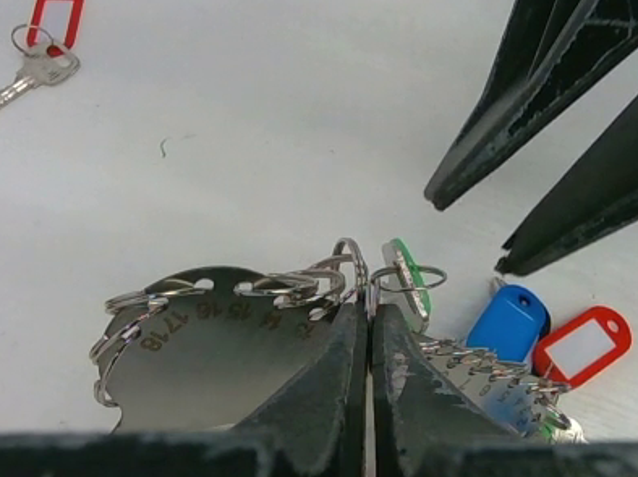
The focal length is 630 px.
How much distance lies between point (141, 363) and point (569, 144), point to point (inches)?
Somewhere around 8.3 in.
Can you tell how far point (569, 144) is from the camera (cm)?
That's 28.5 cm.
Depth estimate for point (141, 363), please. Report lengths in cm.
Roughly 17.9 cm from the viewpoint.
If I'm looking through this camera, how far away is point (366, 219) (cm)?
Somewhere near 27.3 cm.
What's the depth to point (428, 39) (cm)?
Looks like 31.6 cm.
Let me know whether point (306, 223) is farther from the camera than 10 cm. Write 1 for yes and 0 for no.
1
